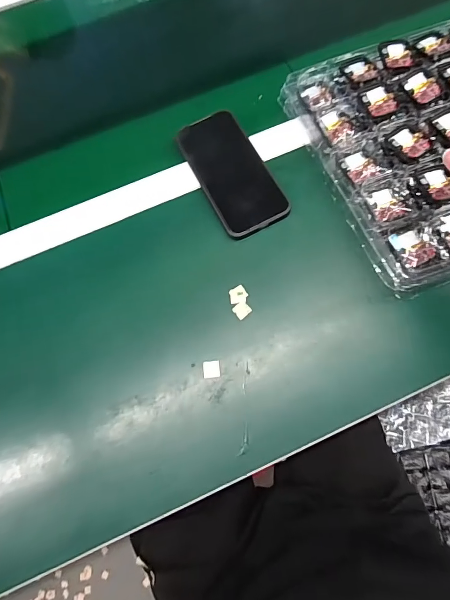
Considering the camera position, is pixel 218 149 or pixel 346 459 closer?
pixel 218 149

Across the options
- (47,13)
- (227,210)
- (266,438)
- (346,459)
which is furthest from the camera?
(47,13)

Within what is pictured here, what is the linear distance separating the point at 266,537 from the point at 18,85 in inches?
56.50

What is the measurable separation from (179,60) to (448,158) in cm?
145.1

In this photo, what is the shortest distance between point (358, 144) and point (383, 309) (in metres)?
0.18

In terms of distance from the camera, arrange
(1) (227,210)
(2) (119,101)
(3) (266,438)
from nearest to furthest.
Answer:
(3) (266,438) < (1) (227,210) < (2) (119,101)

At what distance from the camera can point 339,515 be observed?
1.483 feet

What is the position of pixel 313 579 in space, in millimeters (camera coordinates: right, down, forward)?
(95, 292, 413)

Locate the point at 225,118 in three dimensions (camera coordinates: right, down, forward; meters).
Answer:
(0.001, -0.224, 0.433)

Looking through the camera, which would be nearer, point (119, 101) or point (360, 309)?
point (360, 309)

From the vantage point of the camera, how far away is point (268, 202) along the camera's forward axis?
0.40 meters

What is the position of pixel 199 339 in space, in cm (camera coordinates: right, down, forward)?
(-2.6, 3.9, 38.3)

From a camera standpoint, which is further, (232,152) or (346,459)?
(346,459)

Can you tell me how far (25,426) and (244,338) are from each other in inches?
9.12

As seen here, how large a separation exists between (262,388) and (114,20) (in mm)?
1403

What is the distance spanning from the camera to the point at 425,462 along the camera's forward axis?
0.88 m

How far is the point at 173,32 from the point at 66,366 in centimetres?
142.9

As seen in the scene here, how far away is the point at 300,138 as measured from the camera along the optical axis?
0.42 meters

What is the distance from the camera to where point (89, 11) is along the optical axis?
1.05 m

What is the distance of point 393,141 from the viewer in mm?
377

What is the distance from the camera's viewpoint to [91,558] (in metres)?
1.03

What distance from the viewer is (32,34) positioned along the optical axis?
1050 mm

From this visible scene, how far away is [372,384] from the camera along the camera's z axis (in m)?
0.36
